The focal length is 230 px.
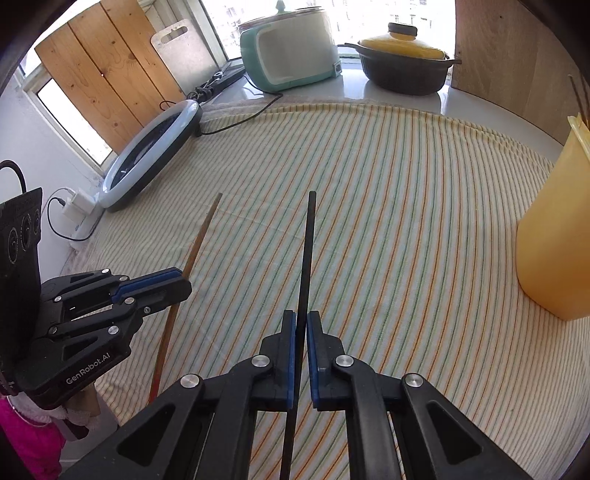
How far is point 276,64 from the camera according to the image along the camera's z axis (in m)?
0.27

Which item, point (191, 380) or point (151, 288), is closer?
point (191, 380)

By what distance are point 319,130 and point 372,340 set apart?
0.24 m

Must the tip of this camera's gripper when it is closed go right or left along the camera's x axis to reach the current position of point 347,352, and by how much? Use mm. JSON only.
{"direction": "right", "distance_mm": 35}

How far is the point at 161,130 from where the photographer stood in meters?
0.36

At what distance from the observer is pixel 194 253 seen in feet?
0.69

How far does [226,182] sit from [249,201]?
0.163 feet

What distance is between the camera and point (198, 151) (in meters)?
0.29

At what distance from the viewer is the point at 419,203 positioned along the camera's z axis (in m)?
0.18

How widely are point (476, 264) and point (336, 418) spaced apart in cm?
16.5

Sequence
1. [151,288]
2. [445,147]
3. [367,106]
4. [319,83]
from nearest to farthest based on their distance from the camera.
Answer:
[151,288], [445,147], [367,106], [319,83]

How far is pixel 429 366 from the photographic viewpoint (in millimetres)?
129

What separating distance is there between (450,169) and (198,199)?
0.937 feet

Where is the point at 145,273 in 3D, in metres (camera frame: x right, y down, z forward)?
(-0.174, 0.019, 0.219)

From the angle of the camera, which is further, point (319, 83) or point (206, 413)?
point (319, 83)

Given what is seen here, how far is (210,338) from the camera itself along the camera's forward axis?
174 millimetres

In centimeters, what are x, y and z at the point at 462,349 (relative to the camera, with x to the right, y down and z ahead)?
(12.5, 7.0, 12.6)

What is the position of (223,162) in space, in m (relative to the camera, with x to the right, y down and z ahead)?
(-0.095, -0.121, 0.263)

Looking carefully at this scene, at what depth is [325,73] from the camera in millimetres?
307

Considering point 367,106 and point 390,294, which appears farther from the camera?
point 367,106

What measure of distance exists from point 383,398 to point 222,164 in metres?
0.29

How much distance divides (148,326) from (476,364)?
30.0 centimetres

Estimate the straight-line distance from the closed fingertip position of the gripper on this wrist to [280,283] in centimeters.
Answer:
5.6

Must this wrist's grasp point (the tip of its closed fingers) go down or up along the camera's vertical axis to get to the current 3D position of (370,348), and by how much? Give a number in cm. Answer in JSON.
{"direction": "down", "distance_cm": 2.9}

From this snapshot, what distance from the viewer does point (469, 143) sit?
197 millimetres

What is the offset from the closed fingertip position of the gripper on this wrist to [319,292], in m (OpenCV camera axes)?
(0.016, -0.009, 0.042)

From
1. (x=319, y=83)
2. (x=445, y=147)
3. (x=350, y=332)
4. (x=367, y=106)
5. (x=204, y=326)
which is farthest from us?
(x=319, y=83)
